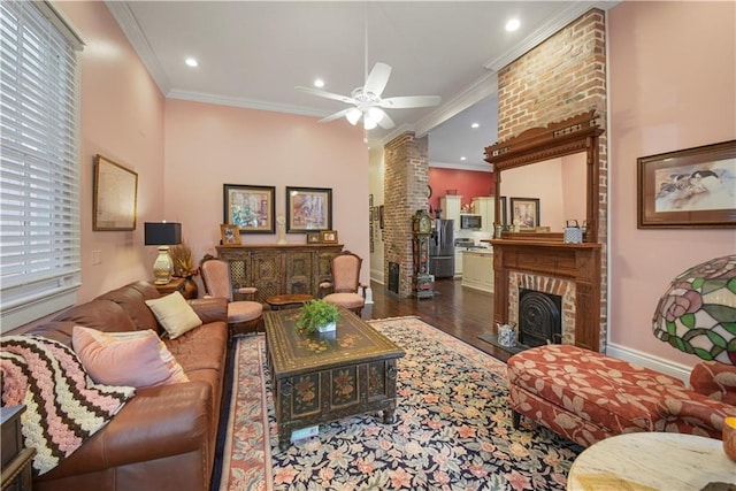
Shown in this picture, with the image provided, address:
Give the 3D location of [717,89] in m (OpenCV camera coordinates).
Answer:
(2.62, -1.17, 2.31)

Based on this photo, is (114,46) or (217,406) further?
(114,46)

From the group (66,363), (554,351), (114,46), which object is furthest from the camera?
(114,46)

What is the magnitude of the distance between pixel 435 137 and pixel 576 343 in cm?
514

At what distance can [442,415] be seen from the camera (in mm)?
2271

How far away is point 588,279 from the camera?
9.77 feet

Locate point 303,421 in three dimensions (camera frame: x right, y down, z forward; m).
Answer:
(-0.42, 1.12, 1.97)

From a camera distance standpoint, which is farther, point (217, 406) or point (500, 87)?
point (500, 87)

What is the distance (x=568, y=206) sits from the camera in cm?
321

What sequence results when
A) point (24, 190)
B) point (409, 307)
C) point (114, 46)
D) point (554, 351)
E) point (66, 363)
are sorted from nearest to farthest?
1. point (66, 363)
2. point (24, 190)
3. point (554, 351)
4. point (114, 46)
5. point (409, 307)

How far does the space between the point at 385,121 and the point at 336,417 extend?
2.70m

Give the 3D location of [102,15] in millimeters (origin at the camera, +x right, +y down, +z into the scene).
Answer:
(-2328, -2020, 2705)

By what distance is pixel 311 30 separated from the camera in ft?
10.7

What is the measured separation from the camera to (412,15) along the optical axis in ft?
10.00

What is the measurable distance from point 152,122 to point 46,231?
2.63 meters

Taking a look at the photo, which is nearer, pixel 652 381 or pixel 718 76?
pixel 652 381

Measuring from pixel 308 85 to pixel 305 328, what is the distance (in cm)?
356

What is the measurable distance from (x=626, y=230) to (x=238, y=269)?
4.63m

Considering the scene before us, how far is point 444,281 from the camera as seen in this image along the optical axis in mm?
8383

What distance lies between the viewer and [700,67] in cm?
239

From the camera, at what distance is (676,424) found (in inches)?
57.1

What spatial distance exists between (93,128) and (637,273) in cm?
489

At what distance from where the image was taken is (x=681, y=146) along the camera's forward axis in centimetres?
250
